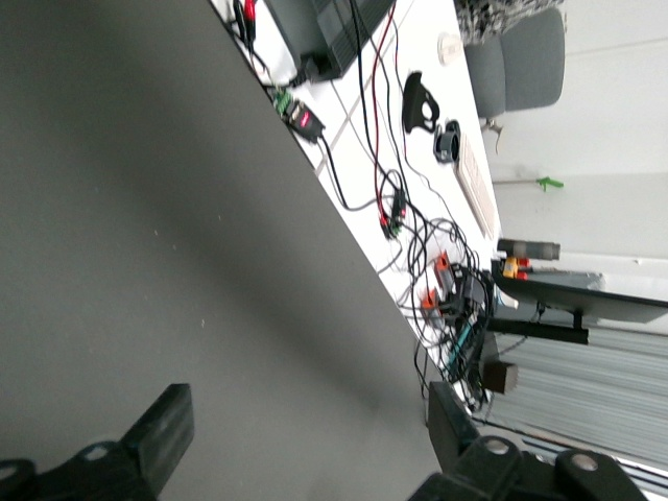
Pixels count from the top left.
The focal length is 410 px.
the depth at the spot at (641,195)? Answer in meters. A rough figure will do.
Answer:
2.19 m.
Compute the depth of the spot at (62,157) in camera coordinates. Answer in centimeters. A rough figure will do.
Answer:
30 cm.
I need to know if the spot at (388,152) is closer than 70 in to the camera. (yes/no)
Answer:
Yes.
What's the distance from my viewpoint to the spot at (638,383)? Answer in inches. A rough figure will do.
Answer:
84 in.
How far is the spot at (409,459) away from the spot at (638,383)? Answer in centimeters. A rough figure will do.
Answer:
189 cm.
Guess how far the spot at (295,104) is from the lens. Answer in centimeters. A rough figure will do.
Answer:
50 cm.
